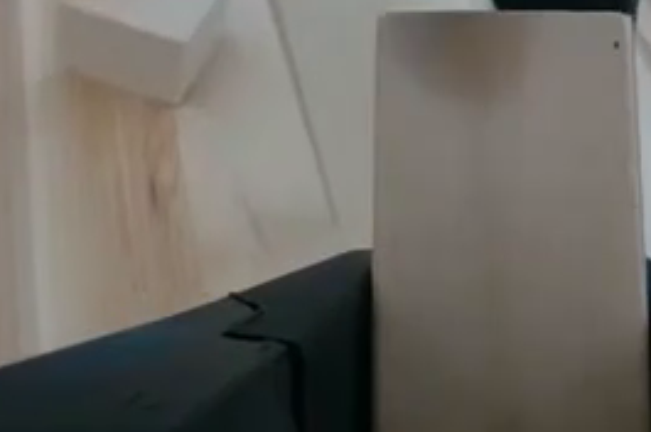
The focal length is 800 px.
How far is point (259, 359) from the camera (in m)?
0.061
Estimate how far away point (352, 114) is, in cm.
29.0
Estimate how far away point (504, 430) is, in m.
0.085
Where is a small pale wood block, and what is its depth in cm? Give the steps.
Position in the image: (512, 416)
Edges: (374, 299), (644, 299)
Size in the image = 644 - 374 = 270 px
Actual size: about 3.0 cm
Distance from the camera = focal length * actual size / size in the image = 800 * 3.0 / 270 = 8.9 cm
